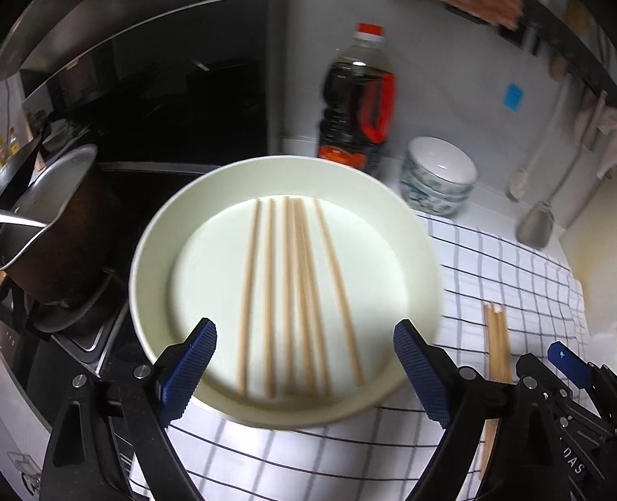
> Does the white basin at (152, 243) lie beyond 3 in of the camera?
yes
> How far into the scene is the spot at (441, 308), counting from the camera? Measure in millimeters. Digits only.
185
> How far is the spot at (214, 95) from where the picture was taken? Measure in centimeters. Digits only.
29.7
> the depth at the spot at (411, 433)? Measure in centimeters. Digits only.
18.4
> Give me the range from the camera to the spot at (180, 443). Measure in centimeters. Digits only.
15.4
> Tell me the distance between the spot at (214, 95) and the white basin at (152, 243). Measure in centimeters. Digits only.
23.8
